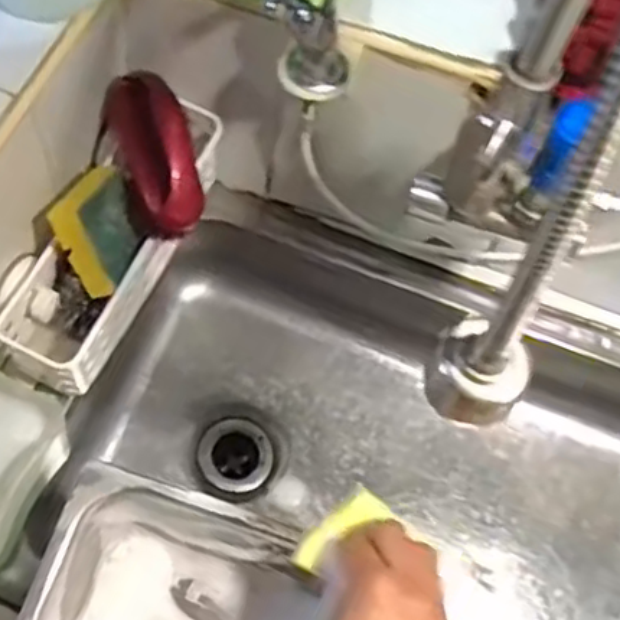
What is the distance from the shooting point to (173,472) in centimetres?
76.7

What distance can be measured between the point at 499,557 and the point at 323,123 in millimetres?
412

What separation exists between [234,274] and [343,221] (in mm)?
129

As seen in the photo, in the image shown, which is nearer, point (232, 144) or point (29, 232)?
point (29, 232)

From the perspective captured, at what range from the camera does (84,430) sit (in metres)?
0.747

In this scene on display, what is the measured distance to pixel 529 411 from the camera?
0.851m

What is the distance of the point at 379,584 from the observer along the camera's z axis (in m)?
0.476

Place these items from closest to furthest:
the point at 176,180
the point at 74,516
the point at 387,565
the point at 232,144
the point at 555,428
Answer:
the point at 387,565 → the point at 74,516 → the point at 176,180 → the point at 232,144 → the point at 555,428

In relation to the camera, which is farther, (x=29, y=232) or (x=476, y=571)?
(x=476, y=571)

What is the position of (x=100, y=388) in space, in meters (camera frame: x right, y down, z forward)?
(-0.196, 0.073, 0.772)

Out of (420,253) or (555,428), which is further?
(555,428)

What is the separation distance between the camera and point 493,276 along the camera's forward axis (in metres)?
0.759

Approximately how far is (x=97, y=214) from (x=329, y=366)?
311 mm

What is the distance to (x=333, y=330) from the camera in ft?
2.811

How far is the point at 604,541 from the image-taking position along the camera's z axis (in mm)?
780

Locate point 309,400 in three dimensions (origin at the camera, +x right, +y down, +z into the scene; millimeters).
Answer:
(-2, 88, 820)

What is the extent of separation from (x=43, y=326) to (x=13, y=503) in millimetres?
147

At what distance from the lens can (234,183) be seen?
2.542 feet

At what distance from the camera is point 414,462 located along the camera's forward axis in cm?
80.3

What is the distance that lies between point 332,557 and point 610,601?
1.149 ft

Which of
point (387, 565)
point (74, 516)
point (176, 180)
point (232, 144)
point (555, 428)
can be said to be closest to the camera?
point (387, 565)

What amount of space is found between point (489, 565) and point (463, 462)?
0.096 meters

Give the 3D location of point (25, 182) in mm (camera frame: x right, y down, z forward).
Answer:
(-208, -93, 607)
